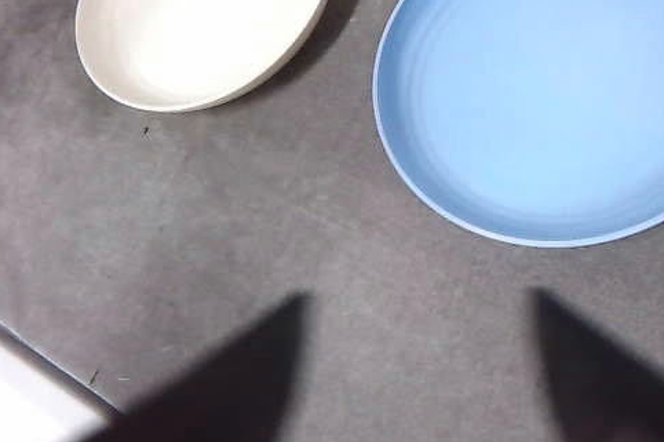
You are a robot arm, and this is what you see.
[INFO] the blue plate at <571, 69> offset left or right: Right: 8.5 cm.
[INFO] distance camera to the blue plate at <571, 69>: 34.2 cm.
